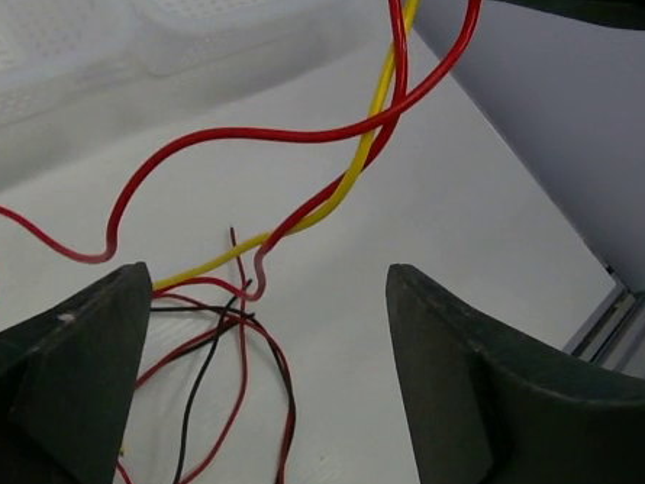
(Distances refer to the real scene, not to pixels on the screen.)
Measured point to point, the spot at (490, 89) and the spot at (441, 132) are 5.3 in apart.
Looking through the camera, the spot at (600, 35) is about 23.7 in away.
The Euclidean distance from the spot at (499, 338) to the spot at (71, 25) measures 15.7 in.
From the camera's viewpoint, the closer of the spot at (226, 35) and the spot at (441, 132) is the spot at (226, 35).
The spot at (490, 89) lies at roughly 27.9 in from the camera.
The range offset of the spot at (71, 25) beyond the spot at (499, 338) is 11.5 in.
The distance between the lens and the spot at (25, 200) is 15.1 in.
